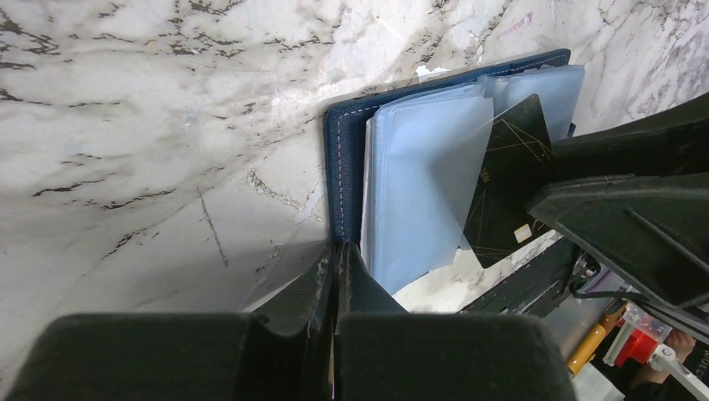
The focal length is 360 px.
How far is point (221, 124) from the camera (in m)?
0.102
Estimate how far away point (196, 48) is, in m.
0.090
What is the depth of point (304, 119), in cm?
11.8
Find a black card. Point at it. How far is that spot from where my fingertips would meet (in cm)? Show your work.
Where the fingertips would meet: pixel (340, 250), depth ~ 14.9 cm
Black card: pixel (501, 229), depth ~ 18.2 cm
Ahead = object depth - fingertip depth = 18.2 - 14.9 = 3.3 cm
Right of the fingertips ~ 7.9 cm
Down from the fingertips ~ -0.6 cm
Total distance = sqrt(ahead**2 + right**2 + down**2) = sqrt(3.3**2 + 7.9**2 + (-0.6)**2) = 8.6 cm
